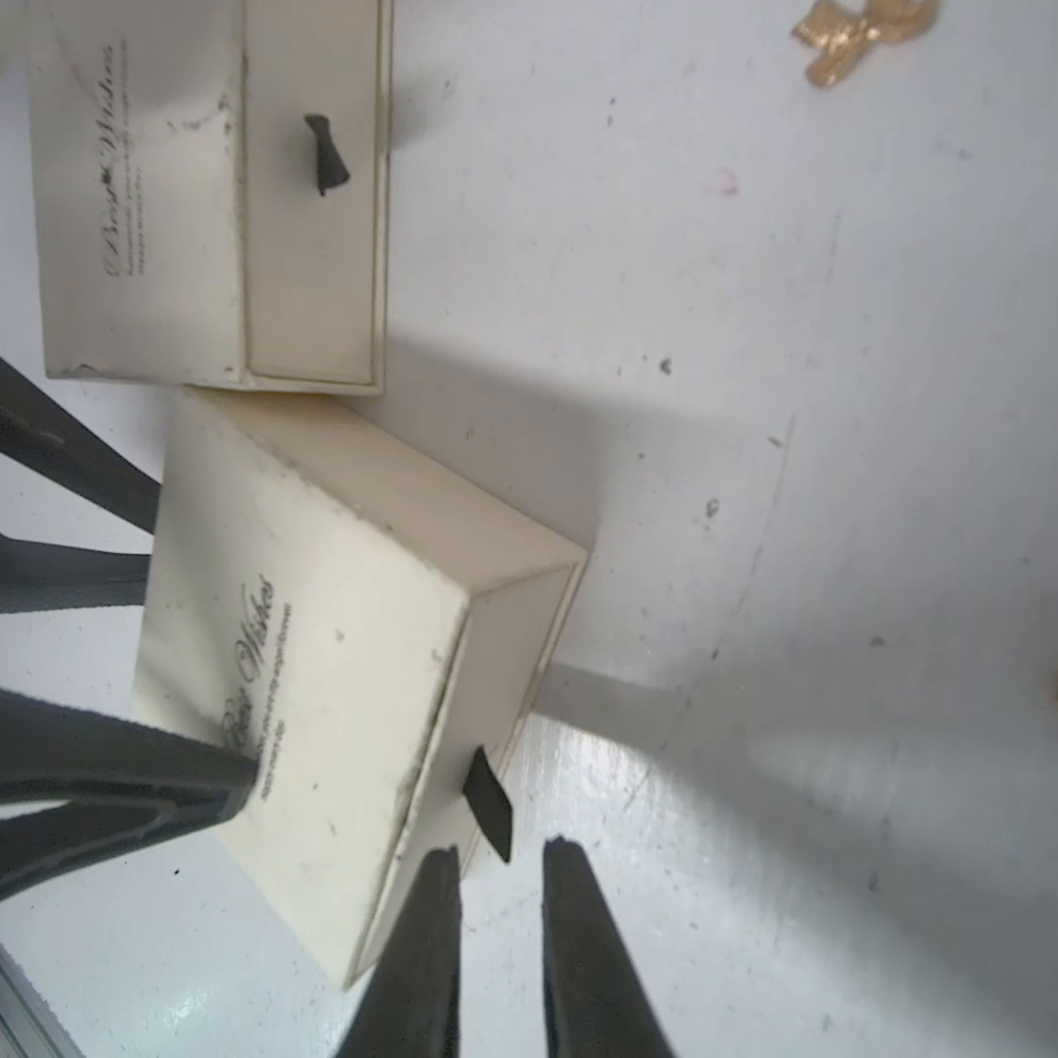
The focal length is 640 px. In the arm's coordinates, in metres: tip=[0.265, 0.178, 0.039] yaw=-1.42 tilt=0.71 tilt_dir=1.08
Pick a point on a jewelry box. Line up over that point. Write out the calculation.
Jewelry box: at (319, 608)
Where the gripper would land: (511, 831)
Error right in the image ≈ -0.026 m
Error up in the image ≈ 0.034 m
Image right, in the arm's axes = (cos(yaw), sin(yaw)) = (cos(-1.42), sin(-1.42)) = (0.150, -0.989)
Image up, in the arm's axes = (-sin(yaw), cos(yaw)) = (0.989, 0.150)
Move = error right × image right + error up × image up = -0.026 × (0.150, -0.989) + 0.034 × (0.989, 0.150) = (0.030, 0.031) m
Goal = tip + move = (0.265, 0.178) + (0.030, 0.031) = (0.295, 0.209) m
Length of the move = √(0.030² + 0.031²) = 0.043 m
Lined up before the move (within 0.02 m)? 0.043 ≥ 0.02, so no
